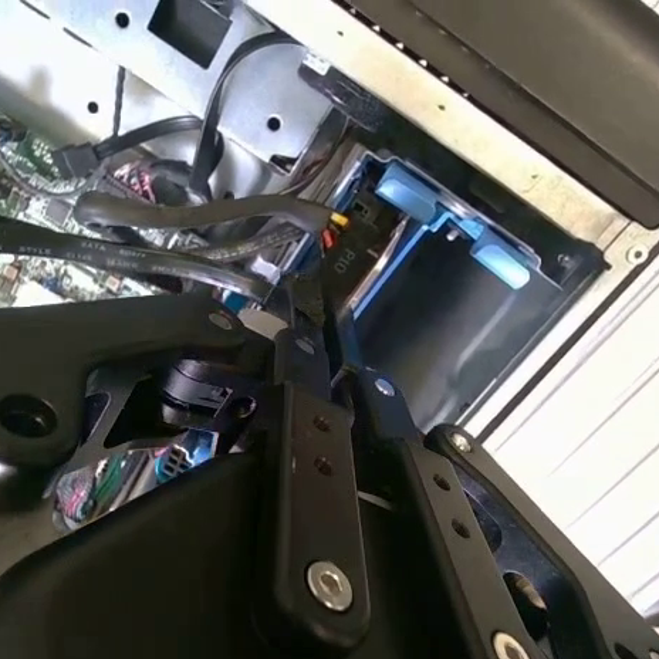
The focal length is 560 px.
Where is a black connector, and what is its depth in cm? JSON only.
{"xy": [74, 159], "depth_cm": 25.9}
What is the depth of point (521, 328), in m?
0.172
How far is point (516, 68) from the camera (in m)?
0.123
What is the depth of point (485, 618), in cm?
6.7
